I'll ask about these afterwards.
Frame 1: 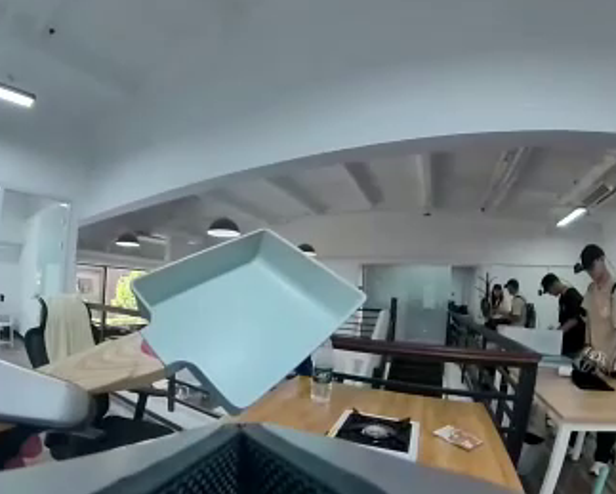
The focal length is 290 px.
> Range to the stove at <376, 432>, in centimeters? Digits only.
76
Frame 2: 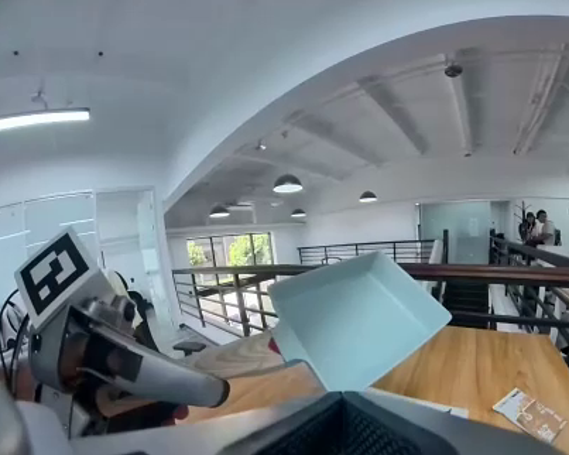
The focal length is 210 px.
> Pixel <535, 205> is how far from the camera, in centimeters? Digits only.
317
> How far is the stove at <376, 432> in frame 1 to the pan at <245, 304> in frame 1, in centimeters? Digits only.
72
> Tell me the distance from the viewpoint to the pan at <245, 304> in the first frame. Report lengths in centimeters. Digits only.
30
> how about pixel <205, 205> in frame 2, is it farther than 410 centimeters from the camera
yes
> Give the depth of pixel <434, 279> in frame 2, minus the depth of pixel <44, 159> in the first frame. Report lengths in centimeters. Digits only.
-183
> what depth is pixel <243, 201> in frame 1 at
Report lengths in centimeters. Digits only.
630
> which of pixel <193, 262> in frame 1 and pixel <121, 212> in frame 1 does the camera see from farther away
pixel <121, 212> in frame 1
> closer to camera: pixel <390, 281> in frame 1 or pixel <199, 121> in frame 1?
pixel <199, 121> in frame 1
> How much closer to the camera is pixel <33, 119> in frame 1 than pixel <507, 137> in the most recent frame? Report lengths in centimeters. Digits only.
87
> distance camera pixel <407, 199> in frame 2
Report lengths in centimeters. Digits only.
559
